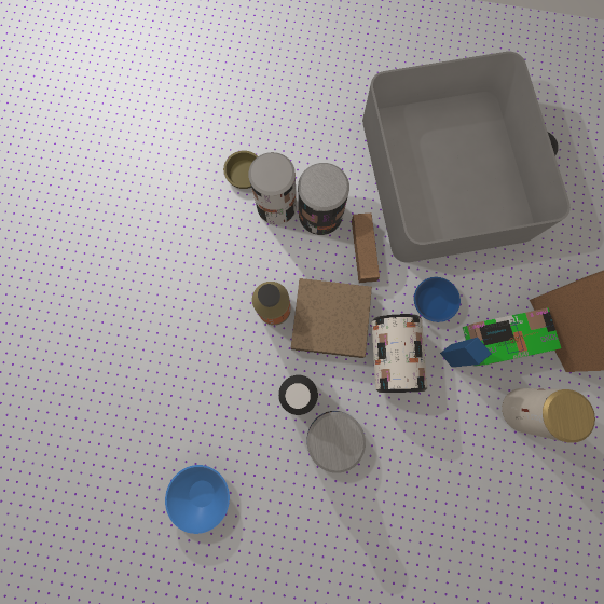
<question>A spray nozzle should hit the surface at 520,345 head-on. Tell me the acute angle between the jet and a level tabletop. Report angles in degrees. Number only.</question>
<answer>90</answer>
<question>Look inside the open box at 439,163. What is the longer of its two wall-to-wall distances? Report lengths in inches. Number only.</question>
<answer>10.9</answer>
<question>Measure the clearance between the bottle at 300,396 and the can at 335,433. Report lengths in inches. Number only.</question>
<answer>0.8</answer>
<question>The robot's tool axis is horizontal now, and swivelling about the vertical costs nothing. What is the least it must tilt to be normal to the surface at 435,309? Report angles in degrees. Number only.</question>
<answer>90</answer>
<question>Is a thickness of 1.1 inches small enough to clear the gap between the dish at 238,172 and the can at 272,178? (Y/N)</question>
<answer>N</answer>
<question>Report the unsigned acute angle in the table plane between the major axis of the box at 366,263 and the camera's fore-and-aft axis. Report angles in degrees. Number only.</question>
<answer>4</answer>
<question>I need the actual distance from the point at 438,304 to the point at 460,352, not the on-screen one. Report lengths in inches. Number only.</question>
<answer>4.4</answer>
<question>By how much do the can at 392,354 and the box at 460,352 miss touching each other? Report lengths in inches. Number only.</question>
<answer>1.4</answer>
